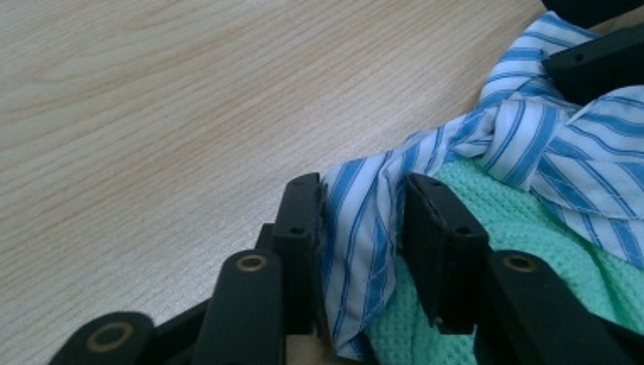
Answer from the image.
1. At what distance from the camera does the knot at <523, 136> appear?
Roughly 4.0 inches
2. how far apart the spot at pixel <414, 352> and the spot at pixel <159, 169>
Roughly 3.5 inches
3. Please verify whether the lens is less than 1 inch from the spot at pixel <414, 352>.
No
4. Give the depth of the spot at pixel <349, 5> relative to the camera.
Roughly 5.5 inches
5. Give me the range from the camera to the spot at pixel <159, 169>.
Roughly 4.5 inches
